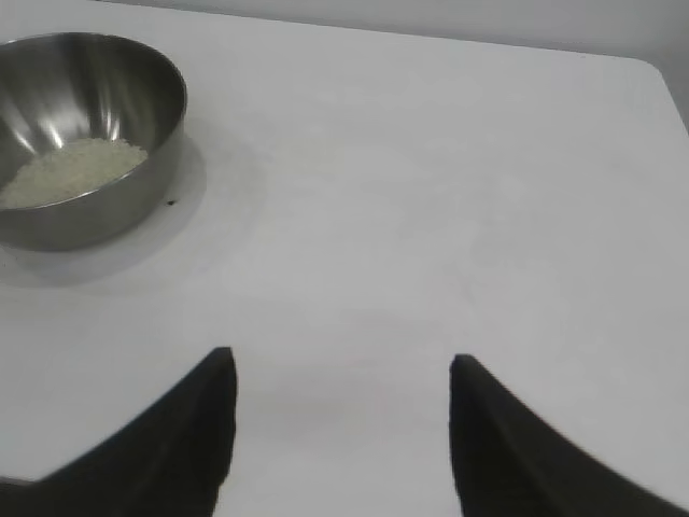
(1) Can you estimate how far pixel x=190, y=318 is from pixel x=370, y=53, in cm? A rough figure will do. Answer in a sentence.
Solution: The segment joining pixel x=370, y=53 and pixel x=190, y=318 has a length of 34 cm.
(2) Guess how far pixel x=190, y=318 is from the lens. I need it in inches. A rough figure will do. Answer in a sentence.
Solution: The camera sees pixel x=190, y=318 at a depth of 14 in.
